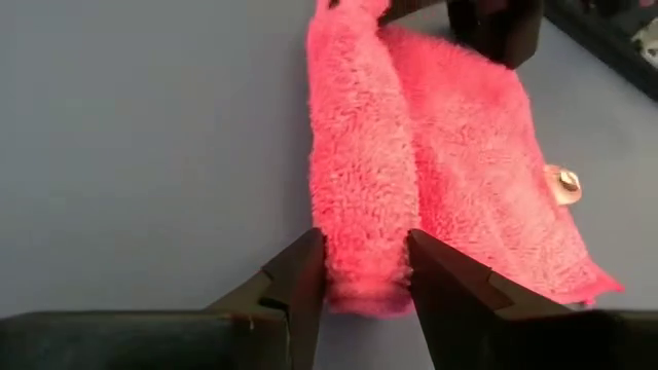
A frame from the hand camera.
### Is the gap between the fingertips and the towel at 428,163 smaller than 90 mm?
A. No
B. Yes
B

